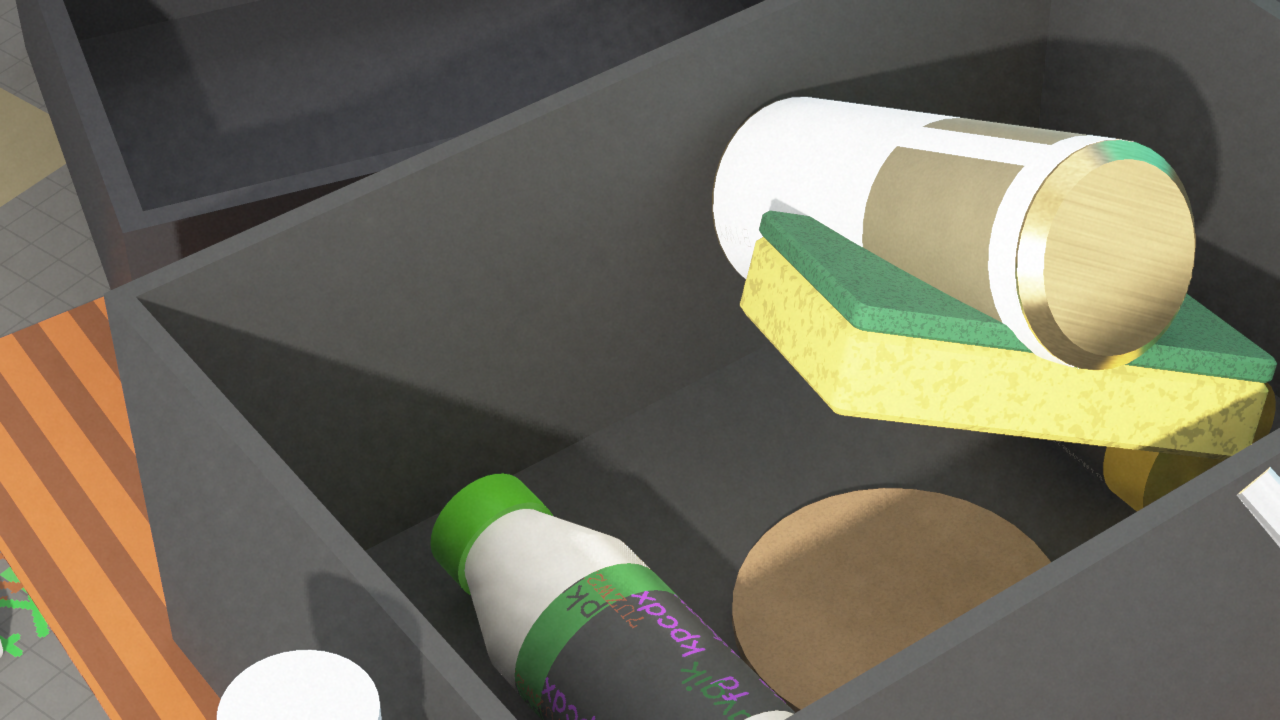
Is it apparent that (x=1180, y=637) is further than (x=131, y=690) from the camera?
No

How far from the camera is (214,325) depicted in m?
0.64

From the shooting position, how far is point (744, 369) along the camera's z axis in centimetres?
77.1

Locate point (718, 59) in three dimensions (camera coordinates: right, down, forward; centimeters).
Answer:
(2.0, -7.8, 69.7)

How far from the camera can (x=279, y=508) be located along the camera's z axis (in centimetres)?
57.8

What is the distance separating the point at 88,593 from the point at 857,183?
23.4 cm

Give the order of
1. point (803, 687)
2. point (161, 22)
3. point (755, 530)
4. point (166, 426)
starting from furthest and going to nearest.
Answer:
1. point (161, 22)
2. point (755, 530)
3. point (803, 687)
4. point (166, 426)

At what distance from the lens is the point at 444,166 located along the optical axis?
65.8 cm

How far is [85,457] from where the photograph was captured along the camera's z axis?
0.75 m

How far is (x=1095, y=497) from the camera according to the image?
28.77 inches

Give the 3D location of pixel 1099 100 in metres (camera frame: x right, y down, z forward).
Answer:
(0.132, -0.074, 0.770)

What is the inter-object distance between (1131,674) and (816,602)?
0.406ft

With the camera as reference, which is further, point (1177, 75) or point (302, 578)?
point (1177, 75)

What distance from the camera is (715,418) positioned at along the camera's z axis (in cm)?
75.6

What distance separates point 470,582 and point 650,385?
10.3 centimetres

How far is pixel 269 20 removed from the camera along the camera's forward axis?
0.90 meters

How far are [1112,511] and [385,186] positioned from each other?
0.22 meters
